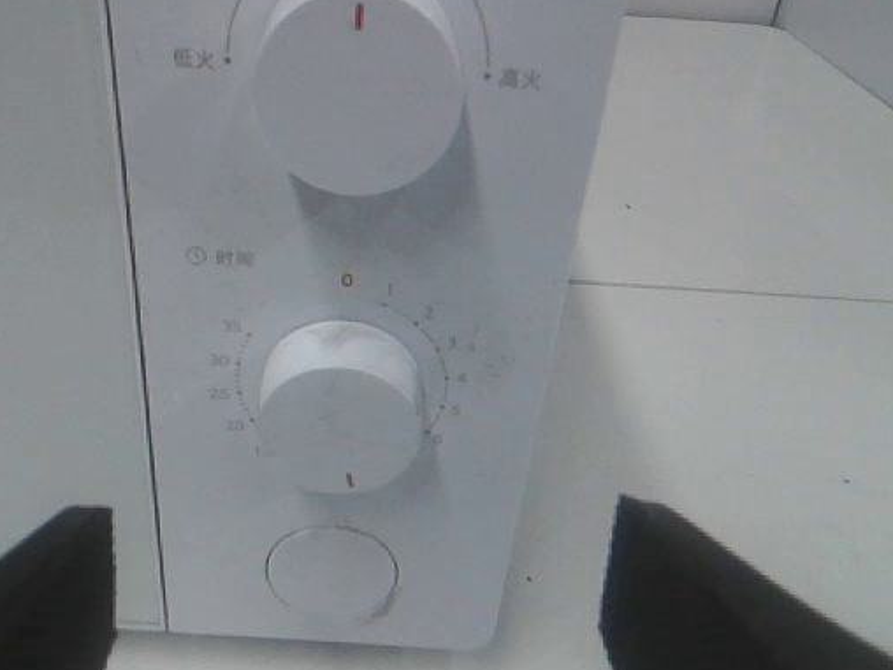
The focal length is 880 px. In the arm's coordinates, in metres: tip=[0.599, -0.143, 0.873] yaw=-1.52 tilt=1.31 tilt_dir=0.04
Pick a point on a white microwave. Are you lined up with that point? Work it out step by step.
White microwave: pixel (181, 240)
Going straight down, the gripper lands: below the image
Error right in the image ≈ -0.037 m
Error up in the image ≈ 0.083 m
Image right, in the arm's axes = (cos(yaw), sin(yaw)) = (cos(-1.52), sin(-1.52)) = (0.051, -0.999)
Image up, in the arm's axes = (-sin(yaw), cos(yaw)) = (0.999, 0.051)
Move = error right · image right + error up · image up = -0.037 · (0.051, -0.999) + 0.083 · (0.999, 0.051) = (0.081, 0.041) m
Goal = tip + move = (0.599, -0.143) + (0.081, 0.041) = (0.680, -0.102) m
Length of the move = √(0.081² + 0.041²) = 0.091 m
Lined up (within 0.02 m)? 0.091 ≥ 0.02, so no
